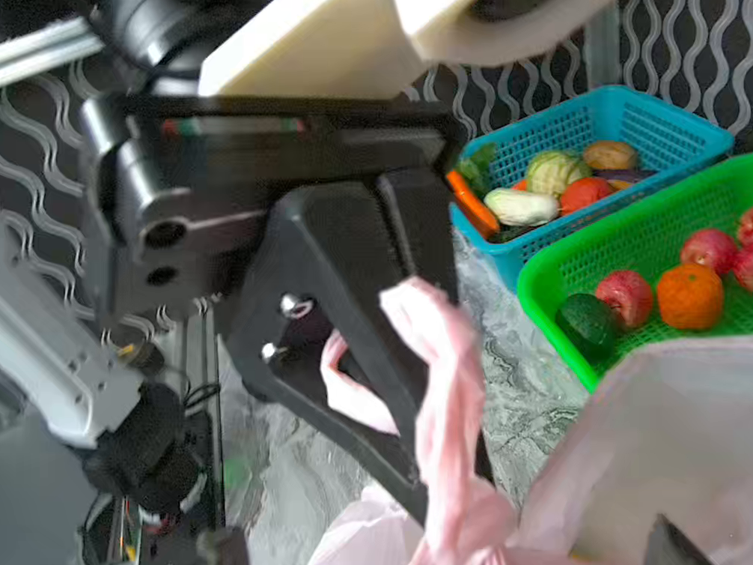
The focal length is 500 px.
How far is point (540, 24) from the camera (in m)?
0.083
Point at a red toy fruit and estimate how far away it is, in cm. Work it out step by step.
Position in the image: (623, 290)
Endpoints: (610, 273), (645, 322)
Size in pixels = sqrt((645 - 610)**2 + (322 - 273)**2) = 60 px
True size ~ 6.2 cm
Depth = focal length * true size / size in pixels = 500 * 6.2 / 60 = 51.7 cm
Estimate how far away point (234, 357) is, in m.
0.139
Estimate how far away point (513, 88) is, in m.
0.822
